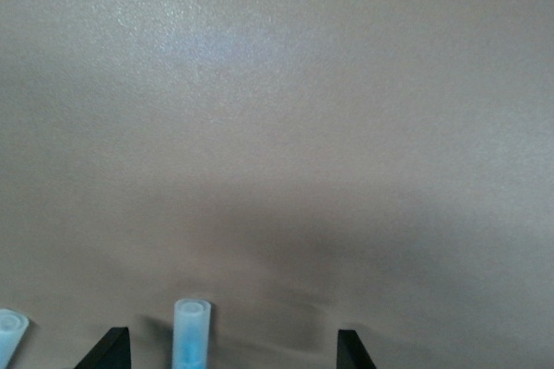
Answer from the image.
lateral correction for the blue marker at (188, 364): left: 0.021 metres
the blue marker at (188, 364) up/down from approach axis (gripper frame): down: 0.008 metres
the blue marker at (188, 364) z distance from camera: 0.157 metres
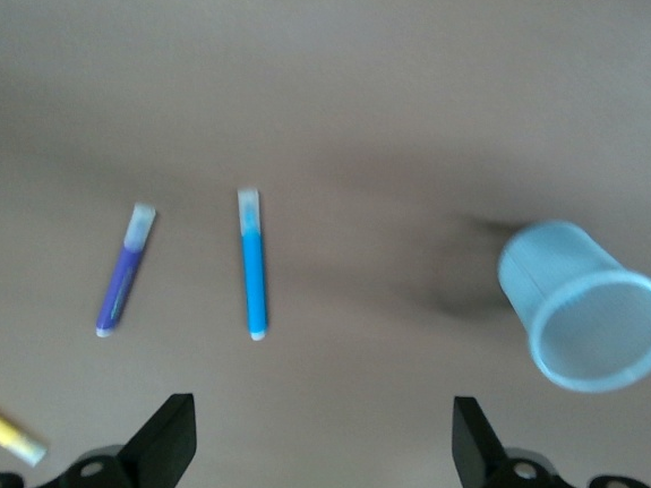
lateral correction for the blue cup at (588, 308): right: 0.198 metres
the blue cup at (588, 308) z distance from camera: 0.352 metres
